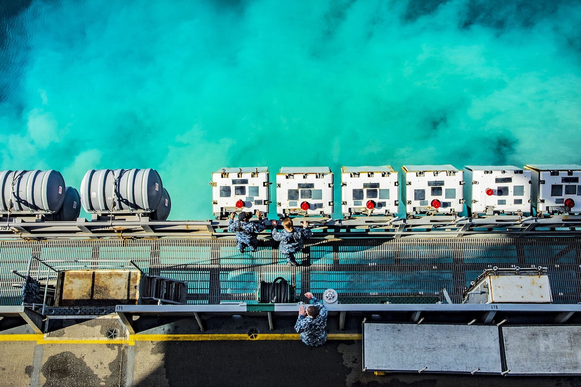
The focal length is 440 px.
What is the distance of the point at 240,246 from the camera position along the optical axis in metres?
9.94

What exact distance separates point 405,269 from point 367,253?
3.16ft

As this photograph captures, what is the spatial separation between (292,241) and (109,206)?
4177 mm

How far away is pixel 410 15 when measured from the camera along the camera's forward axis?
55.6 ft

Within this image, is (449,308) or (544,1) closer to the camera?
(449,308)

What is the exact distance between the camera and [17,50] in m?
16.9

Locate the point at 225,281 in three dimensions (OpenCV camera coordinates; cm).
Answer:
(-157, 211, 1051)

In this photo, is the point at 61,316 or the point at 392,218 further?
the point at 392,218

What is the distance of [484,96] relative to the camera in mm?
16078

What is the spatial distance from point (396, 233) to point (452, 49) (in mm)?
9729

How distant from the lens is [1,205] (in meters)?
9.89

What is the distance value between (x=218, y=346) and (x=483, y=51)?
14.8 m

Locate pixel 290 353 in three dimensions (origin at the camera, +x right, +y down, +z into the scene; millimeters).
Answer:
(-4, 2687, 7363)

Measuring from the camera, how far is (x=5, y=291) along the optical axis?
10523 millimetres

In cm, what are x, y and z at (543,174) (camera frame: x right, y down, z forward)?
(555, -42, 962)

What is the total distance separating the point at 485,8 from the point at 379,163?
301 inches

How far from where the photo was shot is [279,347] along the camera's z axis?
7402 mm

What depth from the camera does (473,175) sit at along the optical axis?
9695 mm

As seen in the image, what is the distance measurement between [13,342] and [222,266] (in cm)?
444

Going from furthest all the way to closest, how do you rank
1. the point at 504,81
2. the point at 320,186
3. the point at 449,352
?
1. the point at 504,81
2. the point at 320,186
3. the point at 449,352

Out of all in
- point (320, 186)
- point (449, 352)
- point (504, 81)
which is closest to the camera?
point (449, 352)

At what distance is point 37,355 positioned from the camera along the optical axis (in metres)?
7.44

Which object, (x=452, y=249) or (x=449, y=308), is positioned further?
(x=452, y=249)
